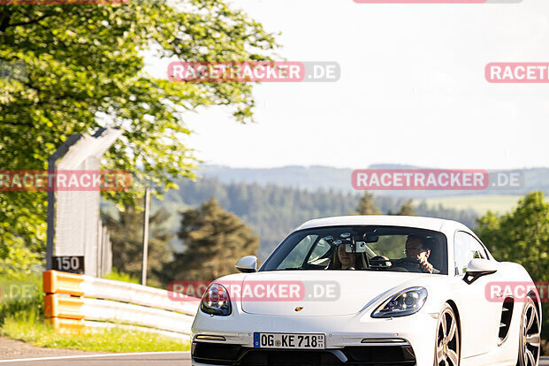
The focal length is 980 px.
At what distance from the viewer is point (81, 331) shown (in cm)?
1457

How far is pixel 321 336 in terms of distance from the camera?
7.12 m

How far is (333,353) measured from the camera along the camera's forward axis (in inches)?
280

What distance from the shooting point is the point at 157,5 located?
21549 millimetres

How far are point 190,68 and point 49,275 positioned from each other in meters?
9.83

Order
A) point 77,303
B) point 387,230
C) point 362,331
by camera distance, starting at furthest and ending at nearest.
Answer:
point 77,303 → point 387,230 → point 362,331

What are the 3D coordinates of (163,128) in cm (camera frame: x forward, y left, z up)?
(2226, 251, 123)

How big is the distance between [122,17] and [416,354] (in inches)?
557

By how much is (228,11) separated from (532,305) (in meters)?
14.8

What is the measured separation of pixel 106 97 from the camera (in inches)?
848

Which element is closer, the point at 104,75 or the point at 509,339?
the point at 509,339

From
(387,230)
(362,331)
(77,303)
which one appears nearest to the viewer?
(362,331)

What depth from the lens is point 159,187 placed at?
23.6m

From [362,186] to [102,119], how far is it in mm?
6399

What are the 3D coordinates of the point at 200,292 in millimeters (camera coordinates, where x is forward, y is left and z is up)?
(75255, 5711, -8397)

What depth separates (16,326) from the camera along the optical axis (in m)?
14.3

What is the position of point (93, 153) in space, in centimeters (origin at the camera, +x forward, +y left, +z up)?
(1599, 296, 48)

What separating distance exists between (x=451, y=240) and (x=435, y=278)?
0.80 m

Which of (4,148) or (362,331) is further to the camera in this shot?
(4,148)

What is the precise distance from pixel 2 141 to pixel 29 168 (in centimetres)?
98

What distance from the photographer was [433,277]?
26.0 ft

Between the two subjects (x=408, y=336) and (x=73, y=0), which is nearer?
(x=408, y=336)

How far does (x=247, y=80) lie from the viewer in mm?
22949
